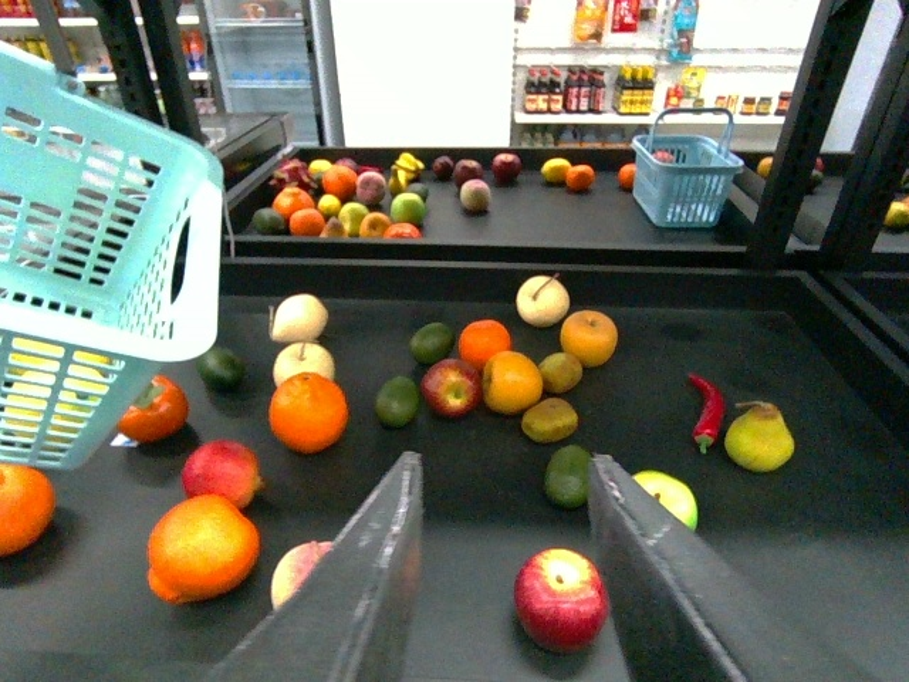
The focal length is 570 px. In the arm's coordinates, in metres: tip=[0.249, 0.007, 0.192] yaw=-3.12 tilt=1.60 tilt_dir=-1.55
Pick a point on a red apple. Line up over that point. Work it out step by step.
Red apple: at (560, 597)
Going straight down, the gripper lands: below the image
Error right in the image ≈ 0.072 m
Error up in the image ≈ 0.243 m
Image right, in the arm's axes = (cos(yaw), sin(yaw)) = (cos(-3.12), sin(-3.12)) = (-1.000, -0.022)
Image up, in the arm's axes = (-sin(yaw), cos(yaw)) = (0.022, -1.000)
Move = error right × image right + error up × image up = 0.072 × (-1.000, -0.022) + 0.243 × (0.022, -1.000) = (-0.067, -0.245) m
New position = tip + move = (0.249, 0.007) + (-0.067, -0.245) = (0.182, -0.238) m
Length of the move = √((-0.067)² + (-0.245)²) = 0.254 m
Already lined up (within 0.02 m)? 0.254 ≥ 0.02, so no
